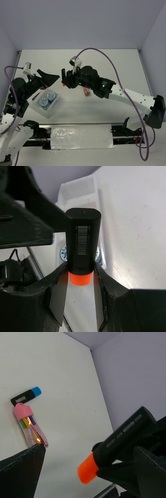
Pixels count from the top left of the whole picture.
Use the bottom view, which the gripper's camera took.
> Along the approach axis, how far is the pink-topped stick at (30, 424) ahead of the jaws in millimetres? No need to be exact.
202 mm
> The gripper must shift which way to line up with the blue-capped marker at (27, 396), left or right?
left
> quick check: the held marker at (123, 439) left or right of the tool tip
right
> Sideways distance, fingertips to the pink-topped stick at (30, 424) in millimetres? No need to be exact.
159 mm left
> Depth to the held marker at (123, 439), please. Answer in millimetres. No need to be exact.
163 mm
